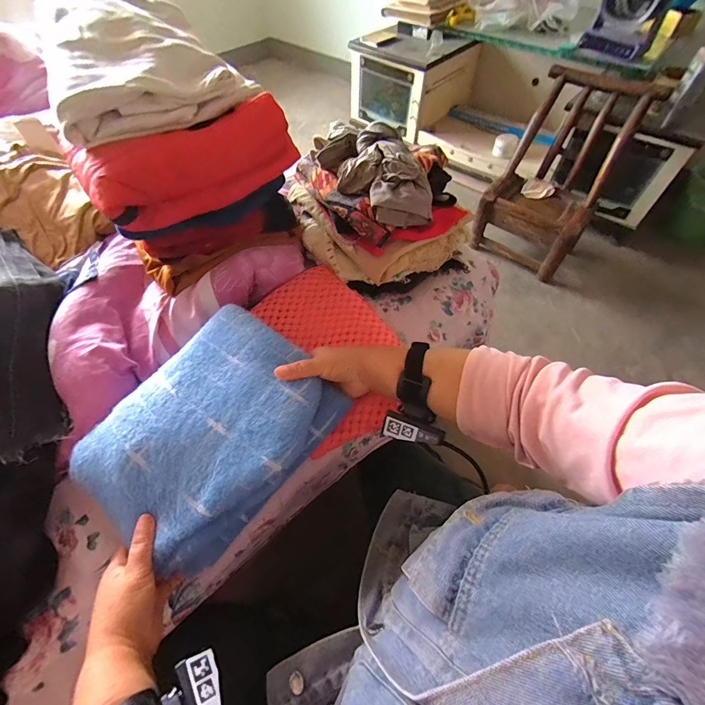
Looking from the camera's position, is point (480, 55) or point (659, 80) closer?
point (659, 80)

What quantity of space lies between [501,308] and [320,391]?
1077 millimetres

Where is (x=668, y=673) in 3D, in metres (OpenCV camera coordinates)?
(0.114, 0.116, 0.128)

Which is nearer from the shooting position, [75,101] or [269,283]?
[75,101]

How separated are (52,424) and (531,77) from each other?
220.3cm

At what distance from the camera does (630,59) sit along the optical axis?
3.653ft

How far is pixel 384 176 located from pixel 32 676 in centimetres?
67.7

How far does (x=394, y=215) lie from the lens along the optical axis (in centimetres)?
48.8

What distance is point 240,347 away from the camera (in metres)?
0.422

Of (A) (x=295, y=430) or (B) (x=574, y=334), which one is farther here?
(B) (x=574, y=334)

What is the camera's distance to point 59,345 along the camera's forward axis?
0.459m

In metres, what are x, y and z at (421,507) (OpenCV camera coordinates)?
(0.090, 0.203, 0.464)

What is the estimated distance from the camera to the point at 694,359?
1035mm

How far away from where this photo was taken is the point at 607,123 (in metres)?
1.188

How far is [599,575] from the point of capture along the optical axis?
185 millimetres

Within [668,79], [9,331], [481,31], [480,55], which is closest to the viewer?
[9,331]

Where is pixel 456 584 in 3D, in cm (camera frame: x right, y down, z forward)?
(7.1, 15.9, 24.4)

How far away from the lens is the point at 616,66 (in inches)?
44.42

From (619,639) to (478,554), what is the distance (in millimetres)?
103

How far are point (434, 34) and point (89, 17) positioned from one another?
1546 mm

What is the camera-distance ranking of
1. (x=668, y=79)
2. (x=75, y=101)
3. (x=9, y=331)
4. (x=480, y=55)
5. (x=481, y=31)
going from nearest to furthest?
(x=75, y=101)
(x=9, y=331)
(x=668, y=79)
(x=481, y=31)
(x=480, y=55)

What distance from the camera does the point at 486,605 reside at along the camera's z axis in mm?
222
